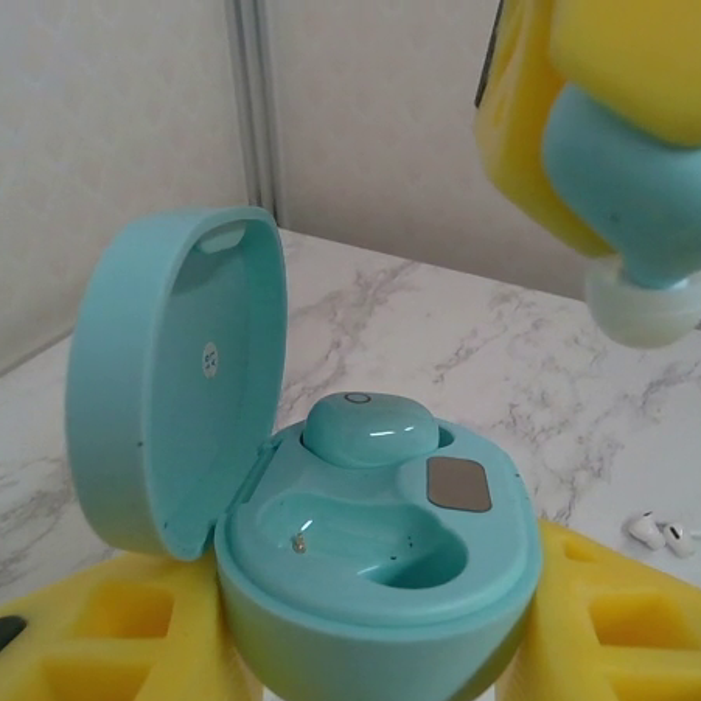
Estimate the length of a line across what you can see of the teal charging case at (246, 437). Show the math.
True size ~ 5.8 cm
Edges: (91, 280), (490, 685)
Apparent size = sqrt((490 - 91)**2 + (685 - 280)**2) = 569 px
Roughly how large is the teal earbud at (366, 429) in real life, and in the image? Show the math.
True size ~ 2.0 cm
Edges: (305, 429), (437, 429)
Apparent size = 437 - 305 = 132 px
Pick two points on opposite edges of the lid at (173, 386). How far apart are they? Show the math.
True size ~ 3.7 cm
Edges: (155, 552), (193, 211)
Apparent size = sqrt((193 - 155)**2 + (552 - 211)**2) = 343 px
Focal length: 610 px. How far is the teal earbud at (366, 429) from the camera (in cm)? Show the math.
Depth = focal length * true size / apparent size = 610 * 2.0 / 132 = 9.2 cm
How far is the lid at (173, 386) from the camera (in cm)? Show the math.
Depth = focal length * true size / apparent size = 610 * 3.7 / 343 = 6.6 cm
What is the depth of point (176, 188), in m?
0.713
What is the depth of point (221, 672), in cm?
6.4
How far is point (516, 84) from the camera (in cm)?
6.0
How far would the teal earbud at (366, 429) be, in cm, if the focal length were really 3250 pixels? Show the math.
Depth = focal length * true size / apparent size = 3250 * 2.0 / 132 = 49.2 cm
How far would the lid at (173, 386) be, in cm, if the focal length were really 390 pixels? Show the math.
Depth = focal length * true size / apparent size = 390 * 3.7 / 343 = 4.2 cm
